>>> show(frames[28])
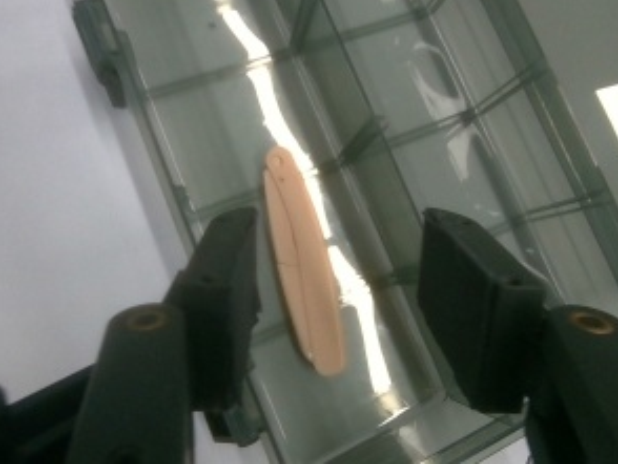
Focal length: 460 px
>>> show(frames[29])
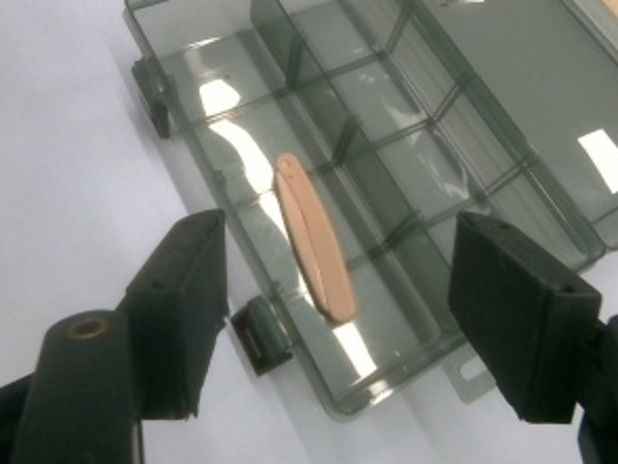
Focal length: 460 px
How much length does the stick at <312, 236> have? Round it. approx. 8 cm
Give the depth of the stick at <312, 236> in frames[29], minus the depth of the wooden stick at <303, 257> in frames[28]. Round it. 4 cm
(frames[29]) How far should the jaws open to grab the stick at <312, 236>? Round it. approx. 2 cm
